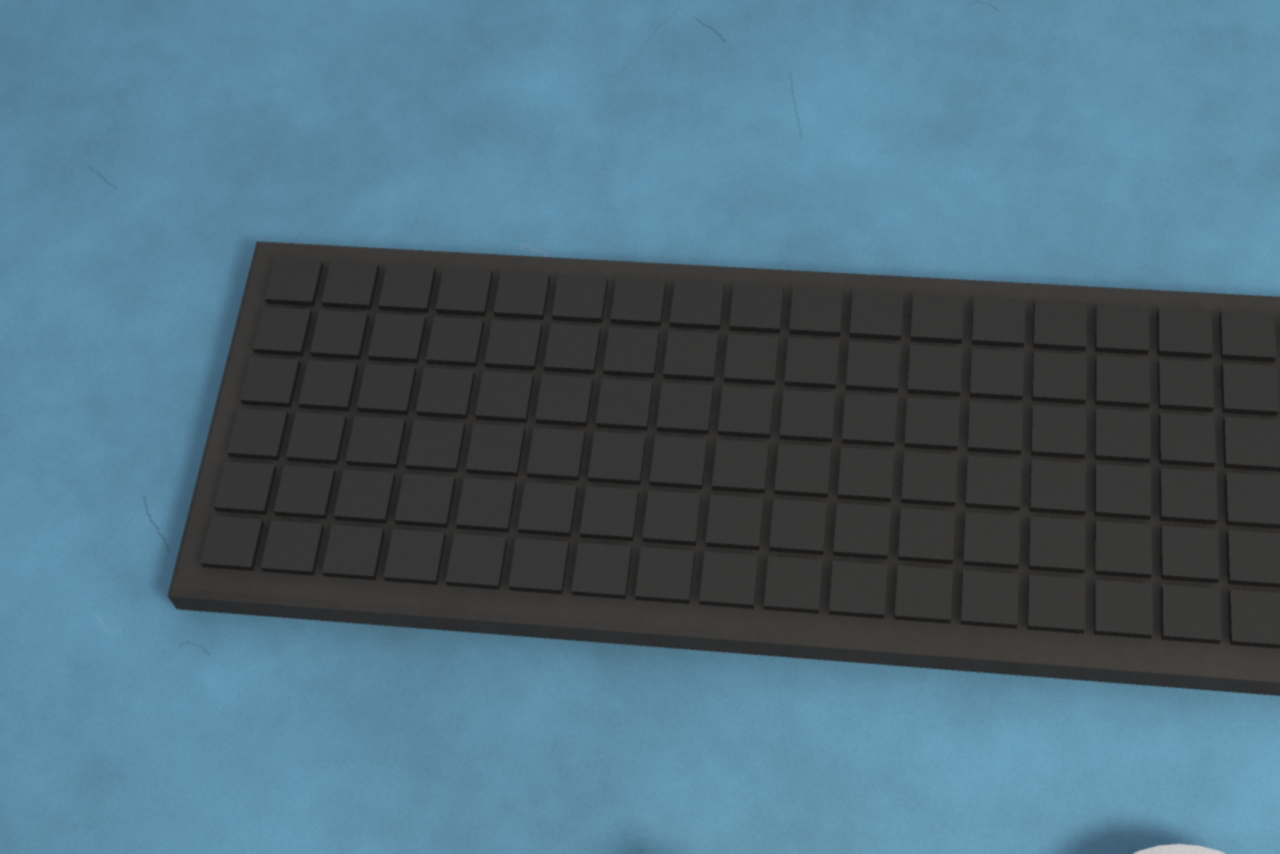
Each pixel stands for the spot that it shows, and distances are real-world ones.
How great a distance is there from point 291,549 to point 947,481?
0.199 meters

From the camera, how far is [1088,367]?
0.599 meters

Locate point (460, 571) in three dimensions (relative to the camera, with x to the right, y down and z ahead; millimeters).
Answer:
(-54, 43, 578)

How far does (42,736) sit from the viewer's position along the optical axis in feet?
1.907

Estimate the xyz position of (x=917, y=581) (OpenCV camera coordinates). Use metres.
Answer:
(0.081, 0.045, 0.566)

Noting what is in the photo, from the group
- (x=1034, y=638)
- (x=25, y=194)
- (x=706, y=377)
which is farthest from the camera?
(x=25, y=194)

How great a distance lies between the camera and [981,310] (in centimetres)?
60.9

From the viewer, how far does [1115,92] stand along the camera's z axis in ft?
2.187

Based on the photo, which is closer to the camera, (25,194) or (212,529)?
(212,529)

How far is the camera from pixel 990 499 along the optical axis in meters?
0.577

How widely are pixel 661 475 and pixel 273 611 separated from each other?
0.125 metres

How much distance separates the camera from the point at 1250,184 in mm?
644

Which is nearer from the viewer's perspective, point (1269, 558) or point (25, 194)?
point (1269, 558)

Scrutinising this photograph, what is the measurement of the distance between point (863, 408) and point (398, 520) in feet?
0.479

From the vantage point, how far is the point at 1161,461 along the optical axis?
1.903 feet

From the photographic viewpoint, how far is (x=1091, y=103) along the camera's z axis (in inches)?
26.19

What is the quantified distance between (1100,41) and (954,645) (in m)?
0.242

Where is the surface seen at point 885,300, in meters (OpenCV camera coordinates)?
(0.078, -0.040, 0.613)

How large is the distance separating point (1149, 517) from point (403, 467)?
226 mm

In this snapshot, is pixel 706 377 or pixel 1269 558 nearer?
pixel 1269 558

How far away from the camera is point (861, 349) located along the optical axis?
605mm

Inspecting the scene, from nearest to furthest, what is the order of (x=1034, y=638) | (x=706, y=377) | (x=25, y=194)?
(x=1034, y=638) → (x=706, y=377) → (x=25, y=194)

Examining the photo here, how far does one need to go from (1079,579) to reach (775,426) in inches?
4.05
